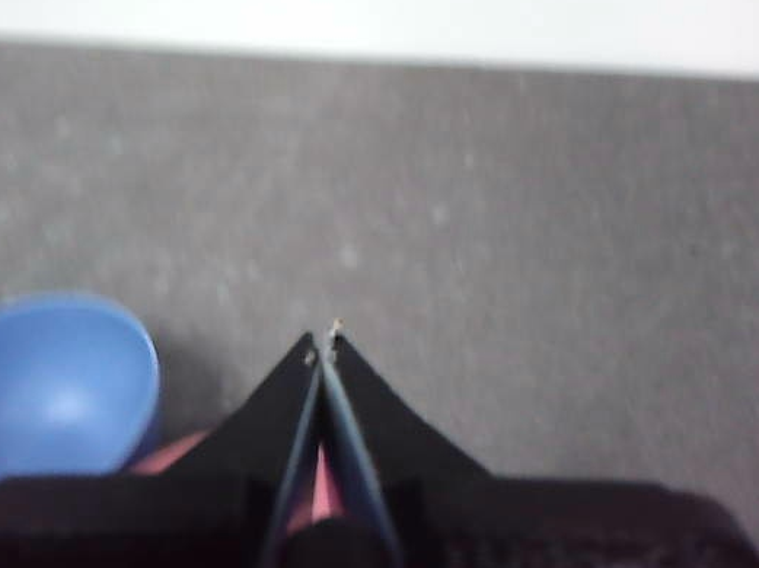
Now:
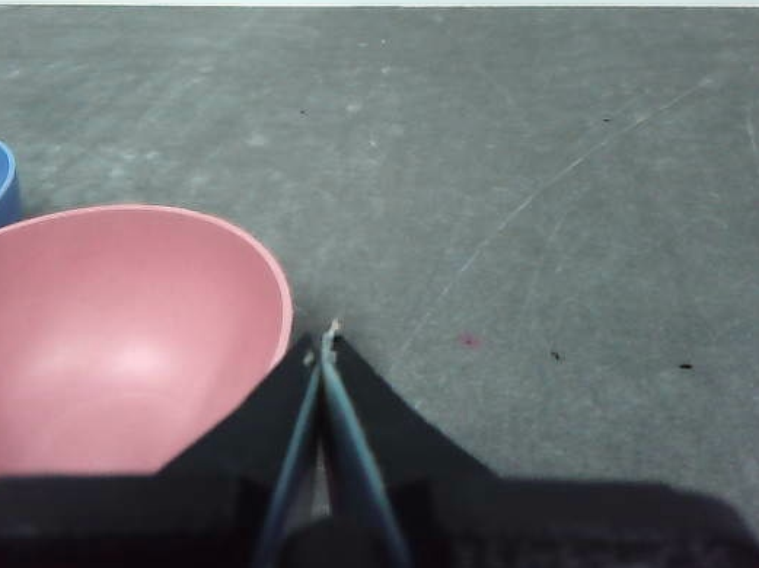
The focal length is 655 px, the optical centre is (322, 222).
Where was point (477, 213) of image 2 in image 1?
[562, 366]
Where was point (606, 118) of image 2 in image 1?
[691, 242]
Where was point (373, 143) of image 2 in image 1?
[460, 263]
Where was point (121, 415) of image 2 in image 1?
out of view
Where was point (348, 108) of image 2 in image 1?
[434, 212]
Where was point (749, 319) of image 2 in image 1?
out of view
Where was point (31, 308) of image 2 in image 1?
hidden
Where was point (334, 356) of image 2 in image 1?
on the gripper
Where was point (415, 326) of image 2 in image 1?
hidden
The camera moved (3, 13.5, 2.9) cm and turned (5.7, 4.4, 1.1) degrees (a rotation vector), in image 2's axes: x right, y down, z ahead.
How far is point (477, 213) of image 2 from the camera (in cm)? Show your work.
Same point in image 1: (562, 366)
Lens distortion: small
Without the rotation = (562, 366) rotated by (-5.7, -4.4, -1.1) degrees = (515, 427)
Shift in y = 427 - 213 = 214 px
Pixels from centre = 427 - 222 = 205 px
Depth = (focal length * move down - pixels from centre * move ahead) / shift = (655 * 13.5 - 205 * 2.9) / 214 = (8842.5 - 594.5) / 214 = 8248 / 214 = 38.5 cm
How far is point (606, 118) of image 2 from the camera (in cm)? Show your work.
Same point in image 1: (691, 242)
Lens distortion: small
Without the rotation = (691, 242) rotated by (-5.7, -4.4, -1.1) degrees = (631, 299)
Shift in y = 299 - 118 = 181 px
Pixels from centre = 299 - 222 = 77 px
Depth = (focal length * move down - pixels from centre * move ahead) / shift = (655 * 13.5 - 77 * 2.9) / 181 = (8842.5 - 223.3) / 181 = 8619.2 / 181 = 47.6 cm
